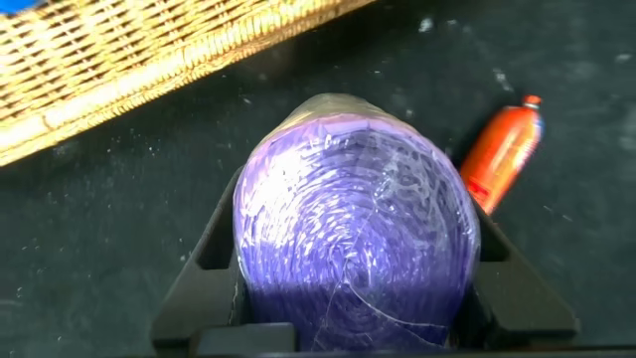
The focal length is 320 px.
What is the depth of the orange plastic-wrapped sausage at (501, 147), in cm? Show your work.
Real span ≈ 3.0 cm
Endpoints: (481, 134), (524, 163)
Span in pixels = √((524 - 481)² + (163 - 134)²) = 52 px
Depth = focal length · real span / span in pixels = 320 · 3.0 / 52 = 18.5 cm
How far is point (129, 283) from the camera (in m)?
0.236
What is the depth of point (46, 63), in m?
0.183
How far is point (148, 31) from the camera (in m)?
0.178
